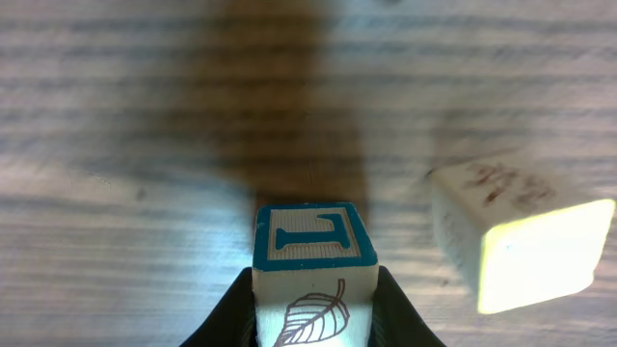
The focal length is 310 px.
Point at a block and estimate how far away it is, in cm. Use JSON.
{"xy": [315, 268], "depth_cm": 7.4}
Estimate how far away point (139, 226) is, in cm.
9.7
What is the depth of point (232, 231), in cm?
10.1
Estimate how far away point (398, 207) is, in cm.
10.2
